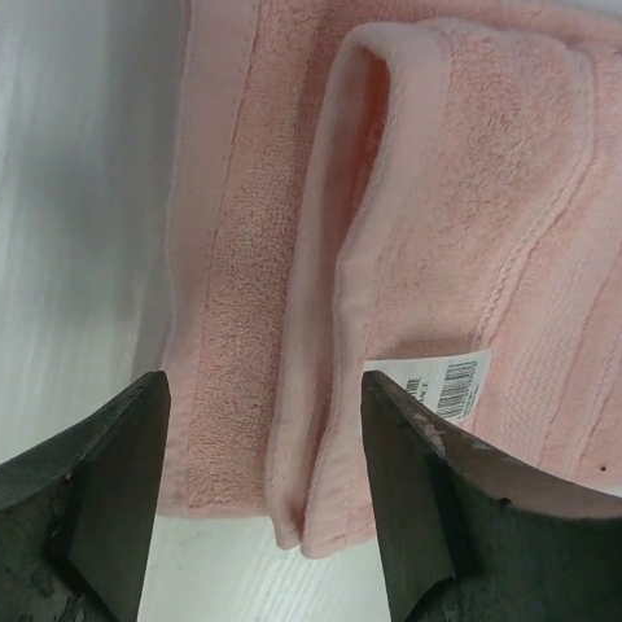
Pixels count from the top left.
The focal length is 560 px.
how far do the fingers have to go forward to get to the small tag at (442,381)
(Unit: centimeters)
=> 2.0 centimeters
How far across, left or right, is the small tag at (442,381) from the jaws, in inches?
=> right by 2.3 inches
